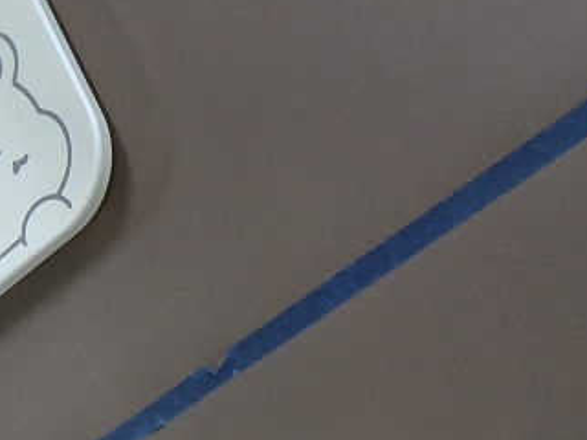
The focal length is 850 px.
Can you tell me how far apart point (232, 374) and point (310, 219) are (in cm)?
6.3

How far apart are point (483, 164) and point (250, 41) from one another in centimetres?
10.0

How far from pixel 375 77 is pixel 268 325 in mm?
93

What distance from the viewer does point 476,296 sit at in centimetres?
26.4

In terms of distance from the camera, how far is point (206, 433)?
0.305 metres

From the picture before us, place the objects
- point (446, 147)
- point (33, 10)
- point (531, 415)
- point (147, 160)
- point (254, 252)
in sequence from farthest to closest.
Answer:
point (33, 10)
point (147, 160)
point (254, 252)
point (446, 147)
point (531, 415)

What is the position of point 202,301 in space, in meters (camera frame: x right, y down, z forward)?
(-0.033, 0.030, 0.312)

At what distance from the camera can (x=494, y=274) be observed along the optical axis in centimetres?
26.2

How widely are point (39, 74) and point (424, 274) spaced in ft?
0.598

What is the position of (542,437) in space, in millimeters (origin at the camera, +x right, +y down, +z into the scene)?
(76, 66, 249)

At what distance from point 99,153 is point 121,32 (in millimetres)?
50

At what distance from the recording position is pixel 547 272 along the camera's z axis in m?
0.254

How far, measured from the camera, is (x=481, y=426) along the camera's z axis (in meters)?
0.258

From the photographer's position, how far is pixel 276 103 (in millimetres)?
307

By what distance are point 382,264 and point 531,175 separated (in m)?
0.057

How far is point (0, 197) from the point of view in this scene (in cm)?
36.1

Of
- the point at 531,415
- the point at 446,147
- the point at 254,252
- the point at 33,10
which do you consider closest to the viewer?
the point at 531,415

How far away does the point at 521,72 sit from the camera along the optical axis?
0.265 metres

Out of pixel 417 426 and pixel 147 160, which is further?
pixel 147 160

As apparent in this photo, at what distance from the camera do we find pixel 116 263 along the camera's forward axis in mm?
332

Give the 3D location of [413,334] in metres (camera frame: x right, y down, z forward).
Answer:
(0.039, 0.037, 0.272)

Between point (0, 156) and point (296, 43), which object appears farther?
point (0, 156)

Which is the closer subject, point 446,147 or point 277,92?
point 446,147
